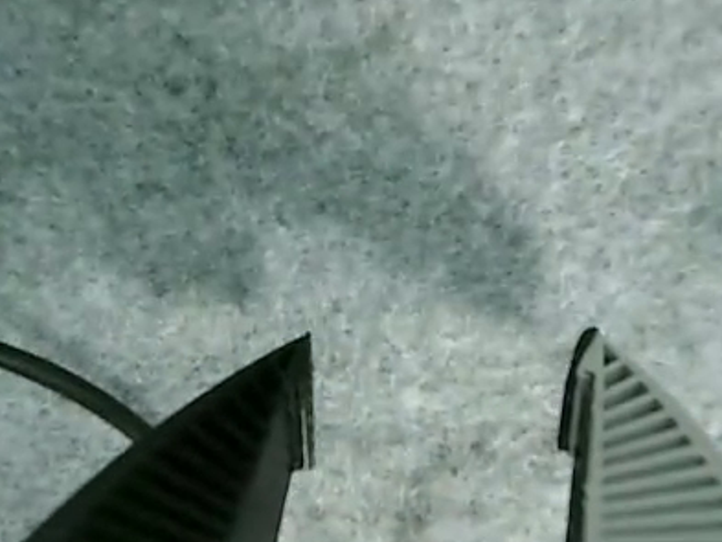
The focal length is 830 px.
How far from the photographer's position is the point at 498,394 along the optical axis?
13.7 centimetres

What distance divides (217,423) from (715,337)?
3.08 inches

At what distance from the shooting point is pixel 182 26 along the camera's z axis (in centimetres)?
11.4

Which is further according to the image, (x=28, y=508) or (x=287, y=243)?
(x=28, y=508)

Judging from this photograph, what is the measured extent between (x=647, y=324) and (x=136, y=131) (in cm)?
8.3

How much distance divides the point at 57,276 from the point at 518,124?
0.074 m

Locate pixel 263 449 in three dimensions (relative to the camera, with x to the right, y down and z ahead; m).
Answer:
(-0.012, 0.023, 0.107)

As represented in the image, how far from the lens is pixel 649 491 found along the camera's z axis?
92 mm

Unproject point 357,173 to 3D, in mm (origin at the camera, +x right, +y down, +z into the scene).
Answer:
(-1, -14, 122)

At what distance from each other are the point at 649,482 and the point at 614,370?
23mm

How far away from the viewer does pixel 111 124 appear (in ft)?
0.394

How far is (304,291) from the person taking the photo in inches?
5.12

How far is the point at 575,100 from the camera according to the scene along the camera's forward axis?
0.384ft

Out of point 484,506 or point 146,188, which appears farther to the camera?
point 484,506

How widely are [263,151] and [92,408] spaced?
1.92 inches

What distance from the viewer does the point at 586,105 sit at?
11.7cm

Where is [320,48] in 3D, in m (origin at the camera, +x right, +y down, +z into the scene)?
(-0.006, -0.031, 0.115)

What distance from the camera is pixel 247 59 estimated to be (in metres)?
0.116

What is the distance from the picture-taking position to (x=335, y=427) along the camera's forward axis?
14.0cm

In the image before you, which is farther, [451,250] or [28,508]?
[28,508]

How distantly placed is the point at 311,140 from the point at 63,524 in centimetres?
6.1
